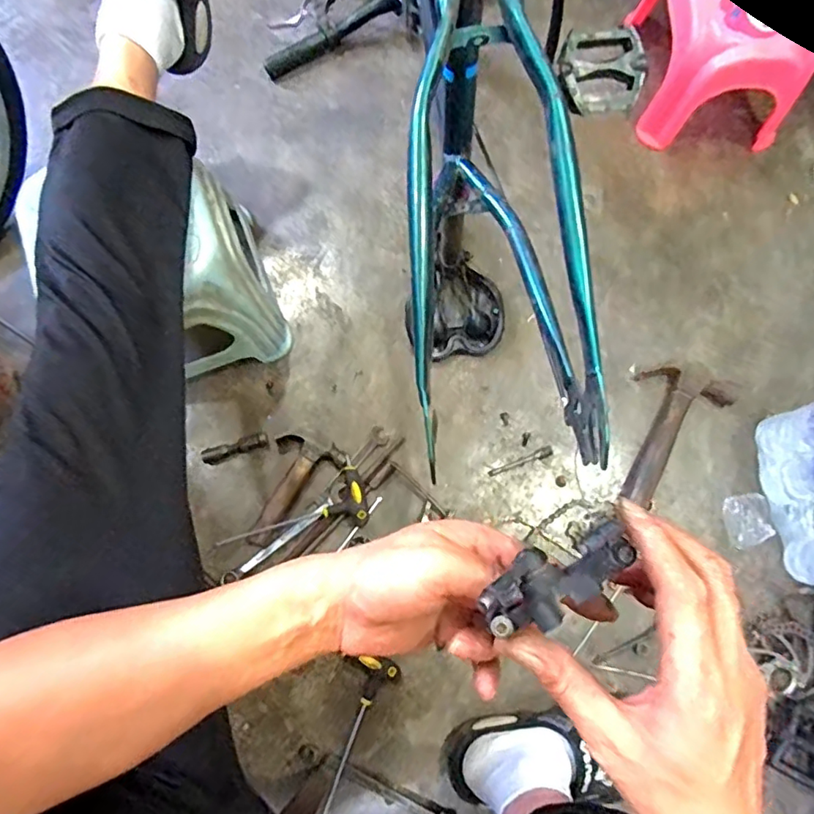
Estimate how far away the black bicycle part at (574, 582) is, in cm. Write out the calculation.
Endpoints: (488, 630), (621, 524)
Physical size ~ 8.8 cm
Apparent size = sqrt((621 - 488)**2 + (630 - 524)**2) = 170 px
Focal length ~ 550 px
Distance from the camera = focal length * physical size / apparent size = 550 * 8.8 / 170 = 28.5 cm
